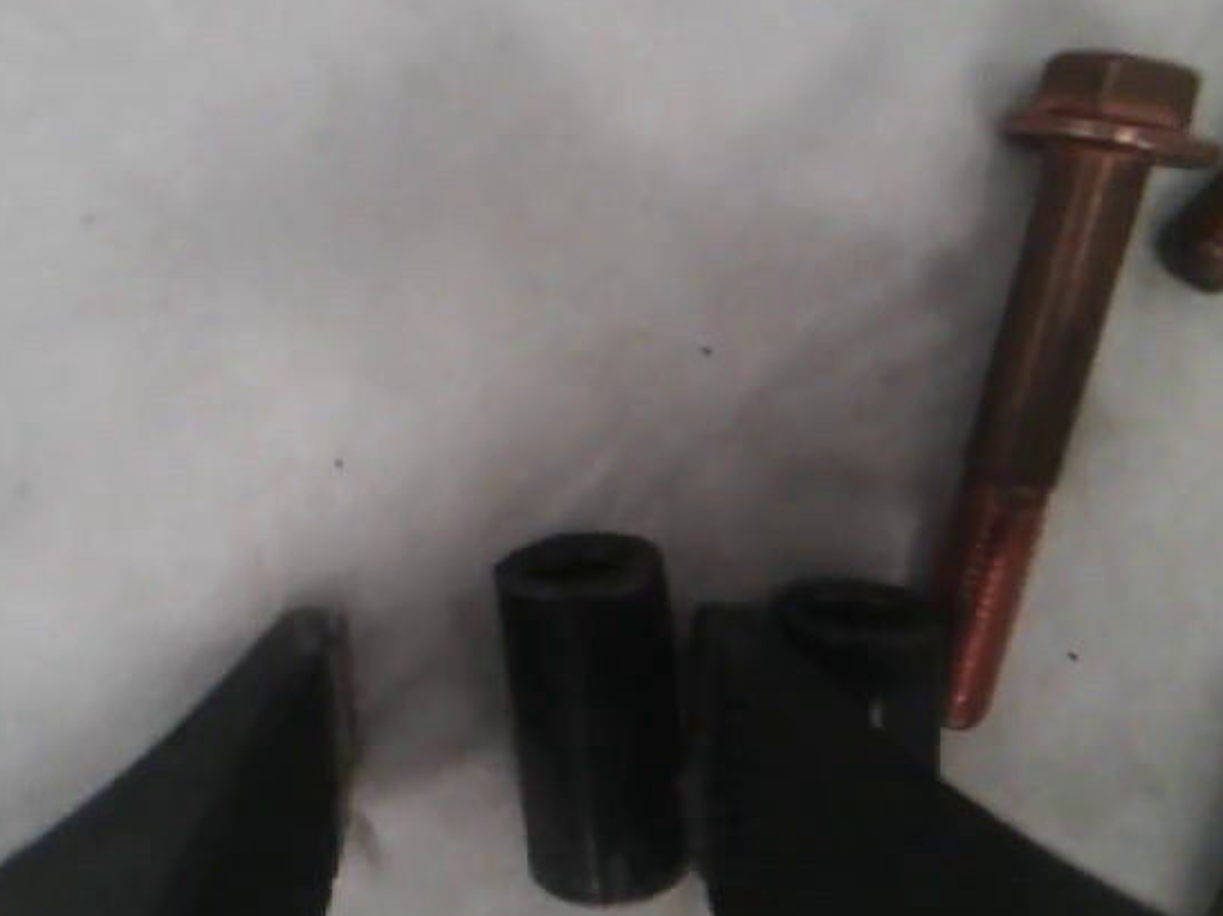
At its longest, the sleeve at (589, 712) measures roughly 0.04 meters.
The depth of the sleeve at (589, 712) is 0.11 meters.
